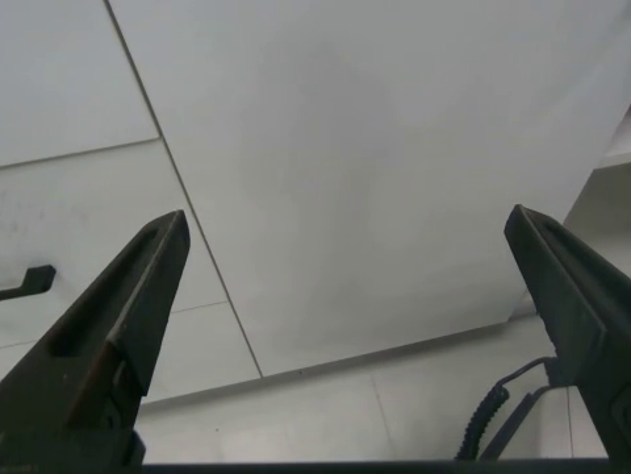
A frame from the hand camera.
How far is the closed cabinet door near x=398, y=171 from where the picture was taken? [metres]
About 0.355m.
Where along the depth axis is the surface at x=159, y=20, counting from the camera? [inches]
About 8.9in.
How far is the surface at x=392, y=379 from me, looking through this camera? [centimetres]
About 72.4cm.
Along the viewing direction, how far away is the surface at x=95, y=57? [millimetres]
About 232mm.
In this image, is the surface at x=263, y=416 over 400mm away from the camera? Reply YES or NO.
YES.
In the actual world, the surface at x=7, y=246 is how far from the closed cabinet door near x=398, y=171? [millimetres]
About 317mm.
